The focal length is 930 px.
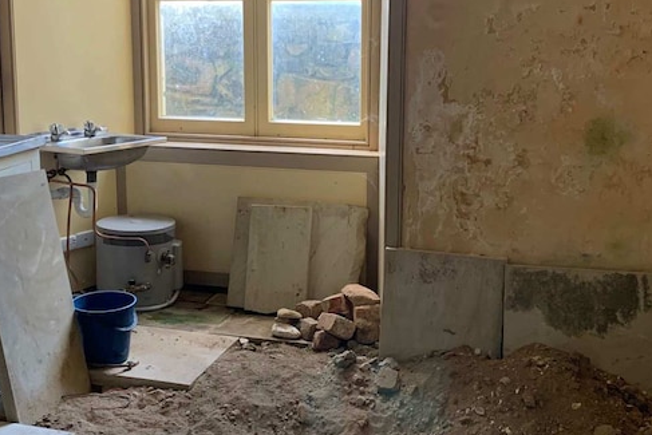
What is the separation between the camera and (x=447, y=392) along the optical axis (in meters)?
3.36

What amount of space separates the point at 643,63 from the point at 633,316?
90 centimetres

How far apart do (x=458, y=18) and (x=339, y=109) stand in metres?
1.40

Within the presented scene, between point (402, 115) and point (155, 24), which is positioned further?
point (155, 24)

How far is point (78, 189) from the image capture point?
443 cm

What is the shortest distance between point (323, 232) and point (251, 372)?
3.40 ft

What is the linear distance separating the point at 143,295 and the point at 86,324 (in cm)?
84

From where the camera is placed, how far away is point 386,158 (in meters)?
3.67

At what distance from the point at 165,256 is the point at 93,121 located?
2.60 feet

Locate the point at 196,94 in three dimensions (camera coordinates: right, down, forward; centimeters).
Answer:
(-70, -66, 492)

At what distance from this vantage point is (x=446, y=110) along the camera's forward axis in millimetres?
3495

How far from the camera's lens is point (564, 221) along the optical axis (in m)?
3.46

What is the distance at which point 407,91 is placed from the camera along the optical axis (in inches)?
139

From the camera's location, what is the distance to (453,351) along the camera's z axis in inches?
140

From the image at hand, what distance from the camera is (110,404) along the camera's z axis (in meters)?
3.47

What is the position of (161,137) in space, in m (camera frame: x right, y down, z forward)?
(-0.81, -0.39, 4.48)

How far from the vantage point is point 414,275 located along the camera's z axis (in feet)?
11.8

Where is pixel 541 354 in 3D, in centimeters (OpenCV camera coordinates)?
(77, 49, 340)

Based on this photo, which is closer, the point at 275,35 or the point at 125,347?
the point at 125,347

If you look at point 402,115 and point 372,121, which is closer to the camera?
point 402,115

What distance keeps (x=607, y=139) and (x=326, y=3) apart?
180 centimetres
